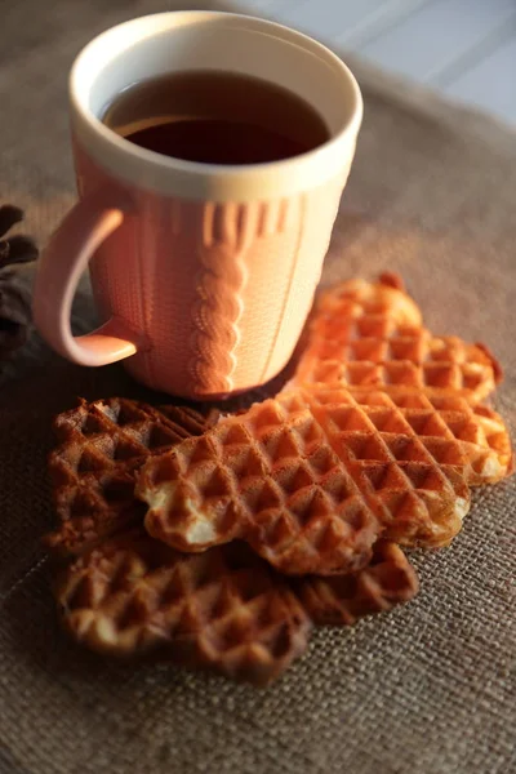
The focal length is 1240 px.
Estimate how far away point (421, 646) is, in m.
0.40
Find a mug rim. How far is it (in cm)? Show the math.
Position in the image: (210, 173)
Opposite edges: (71, 114), (352, 145)
Size in pixels = √((352 − 71)² + (145 − 114)²) = 283 px
Physical size ≈ 8.4 cm
Depth = focal length × physical size / size in pixels = 1240 × 8.4 / 283 = 36.8 cm
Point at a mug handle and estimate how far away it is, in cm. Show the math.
Position in the image: (67, 279)
Opposite edges: (79, 201), (81, 364)
Size in pixels = √((81 − 79)² + (364 − 201)²) = 163 px
Physical size ≈ 5.0 cm
Depth = focal length × physical size / size in pixels = 1240 × 5.0 / 163 = 38.0 cm
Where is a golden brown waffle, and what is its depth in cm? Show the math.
Position in the image: (216, 605)
Opposite edges: (61, 605), (417, 590)
Size in pixels = √((417 − 61)² + (605 − 590)²) = 356 px
Physical size ≈ 10.9 cm
Depth = focal length × physical size / size in pixels = 1240 × 10.9 / 356 = 38.0 cm
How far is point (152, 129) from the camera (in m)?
0.42
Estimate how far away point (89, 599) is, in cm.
37.8
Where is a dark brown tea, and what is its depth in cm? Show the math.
Position in the image: (216, 119)
Opposite edges: (105, 111), (327, 129)
Size in pixels = √((327 − 105)² + (129 − 111)²) = 223 px
Physical size ≈ 7.7 cm
Depth = focal length × physical size / size in pixels = 1240 × 7.7 / 223 = 42.8 cm
